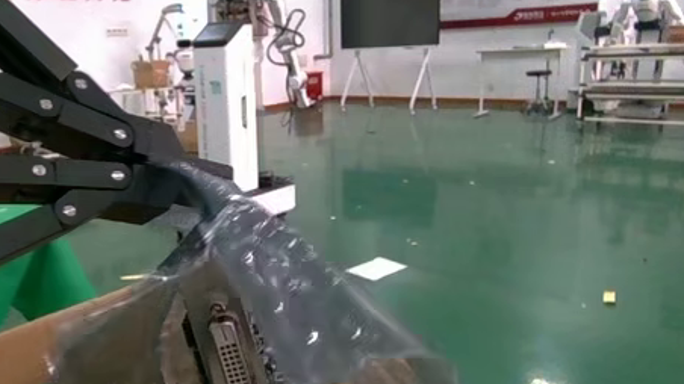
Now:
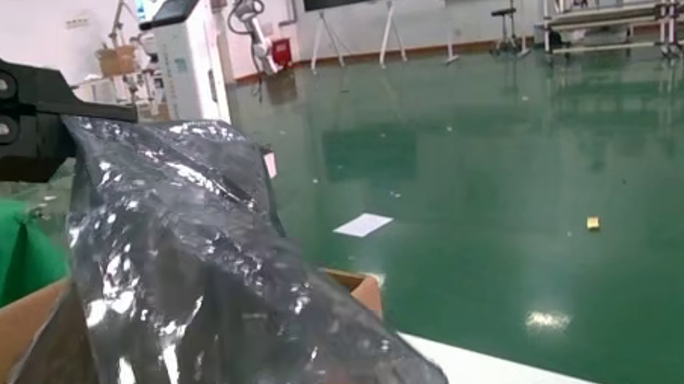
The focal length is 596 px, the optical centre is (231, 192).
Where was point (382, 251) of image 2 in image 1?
[392, 297]
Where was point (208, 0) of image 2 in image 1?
[250, 28]
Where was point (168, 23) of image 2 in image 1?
[208, 45]
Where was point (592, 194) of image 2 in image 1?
[610, 267]
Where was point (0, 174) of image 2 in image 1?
[106, 215]
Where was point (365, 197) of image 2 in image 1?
[380, 240]
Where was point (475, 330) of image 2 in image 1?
out of view
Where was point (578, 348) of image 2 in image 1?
out of view
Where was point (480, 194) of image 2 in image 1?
[496, 252]
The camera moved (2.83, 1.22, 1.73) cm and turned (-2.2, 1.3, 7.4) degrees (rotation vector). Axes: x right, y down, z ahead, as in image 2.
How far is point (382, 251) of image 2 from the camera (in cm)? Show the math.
Match in image 1: (392, 297)
Lens distortion: small
Without the rotation = (392, 297) rotated by (2.2, -1.3, -7.4) degrees = (387, 253)
Parallax in x = 387 − 382 = 5 px, too small to triangulate
Depth by eye ≈ 249.5 cm
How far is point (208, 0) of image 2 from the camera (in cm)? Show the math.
Match in image 1: (250, 28)
Lens distortion: small
Without the rotation = (250, 28) rotated by (2.2, -1.3, -7.4) degrees = (214, 3)
Parallax in x = 214 − 208 = 6 px, too small to triangulate
Depth by eye ≈ 316.0 cm
